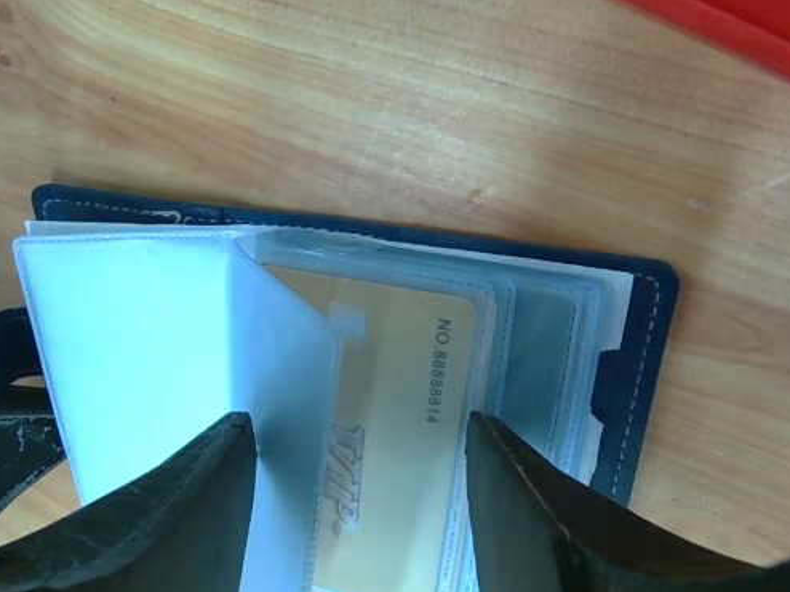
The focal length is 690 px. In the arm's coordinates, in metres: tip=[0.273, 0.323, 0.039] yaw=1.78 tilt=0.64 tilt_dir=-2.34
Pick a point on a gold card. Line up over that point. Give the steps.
Gold card: at (398, 373)
Where the gripper would land: (330, 434)
Gap right in the image ~ 0.014 m
Gap up in the image ~ 0.013 m
Image right, in the arm's axes = (cos(yaw), sin(yaw)) = (cos(1.78), sin(1.78)) = (-0.208, 0.978)
Image up, in the arm's axes = (-sin(yaw), cos(yaw)) = (-0.978, -0.208)
Move = gap right * image right + gap up * image up = 0.014 * (-0.208, 0.978) + 0.013 * (-0.978, -0.208) = (-0.016, 0.011) m
Goal = tip + move = (0.273, 0.323) + (-0.016, 0.011) = (0.257, 0.334) m
Distance to move = sqrt((-0.016)**2 + 0.011**2) = 0.019 m
Lined up before moving (within 0.02 m)? 0.019 < 0.02, so yes
